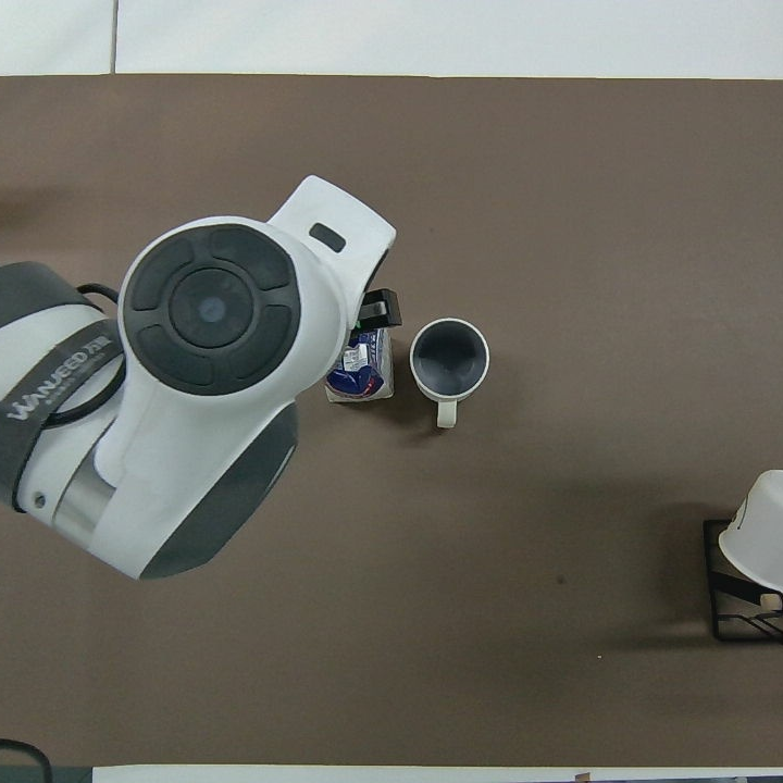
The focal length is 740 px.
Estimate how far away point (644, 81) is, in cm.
89.5
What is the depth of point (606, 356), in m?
0.861
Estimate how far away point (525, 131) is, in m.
0.889
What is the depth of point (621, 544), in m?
0.843
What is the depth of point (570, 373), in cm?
85.9
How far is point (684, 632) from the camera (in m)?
0.827
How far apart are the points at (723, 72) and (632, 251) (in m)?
0.254
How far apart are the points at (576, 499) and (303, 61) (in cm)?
61.5
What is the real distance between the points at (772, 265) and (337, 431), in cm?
54.3
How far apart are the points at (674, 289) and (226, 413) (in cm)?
69.2
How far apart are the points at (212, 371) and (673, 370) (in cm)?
67.4
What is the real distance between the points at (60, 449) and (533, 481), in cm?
59.7
